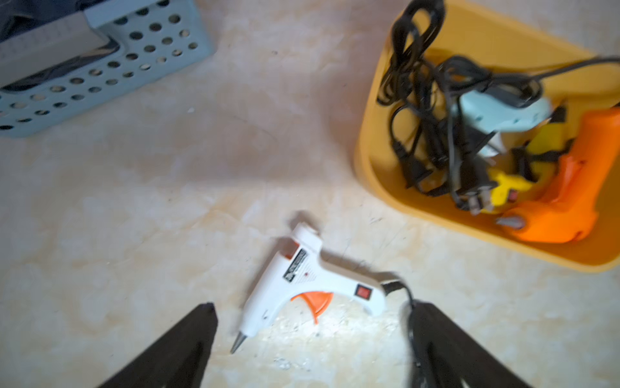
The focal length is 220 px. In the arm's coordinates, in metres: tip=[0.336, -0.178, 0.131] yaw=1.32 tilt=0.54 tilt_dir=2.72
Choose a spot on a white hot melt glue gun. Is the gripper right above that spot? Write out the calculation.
White hot melt glue gun: pixel (298, 275)
Spot straight below the gripper: (302, 258)
Gap right in the image ≈ -0.004 m
Gap up in the image ≈ -0.014 m
Image right, in the arm's axes = (cos(yaw), sin(yaw)) = (cos(1.32), sin(1.32)) = (0.248, 0.969)
Image up, in the arm's axes = (-sin(yaw), cos(yaw)) = (-0.969, 0.248)
Move = gap right · image right + gap up · image up = -0.004 · (0.248, 0.969) + (-0.014) · (-0.969, 0.248) = (0.013, -0.007) m
Goal = tip + move = (0.336, -0.178) + (0.013, -0.007) = (0.349, -0.185) m
Length of the move = √(0.013² + (-0.007)²) = 0.015 m
Lined up (within 0.02 m)? 0.015 < 0.02, so yes
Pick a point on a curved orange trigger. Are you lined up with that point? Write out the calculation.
Curved orange trigger: pixel (317, 299)
Spot straight below the gripper: (302, 258)
Gap right in the image ≈ 0.015 m
Gap up in the image ≈ -0.039 m
Image right, in the arm's axes = (cos(yaw), sin(yaw)) = (cos(1.32), sin(1.32)) = (0.248, 0.969)
Image up, in the arm's axes = (-sin(yaw), cos(yaw)) = (-0.969, 0.248)
Move = gap right · image right + gap up · image up = 0.015 · (0.248, 0.969) + (-0.039) · (-0.969, 0.248) = (0.042, 0.005) m
Goal = tip + move = (0.336, -0.178) + (0.042, 0.005) = (0.378, -0.173) m
Length of the move = √(0.042² + 0.005²) = 0.042 m
Lined up (within 0.02 m)? 0.042 ≥ 0.02, so no
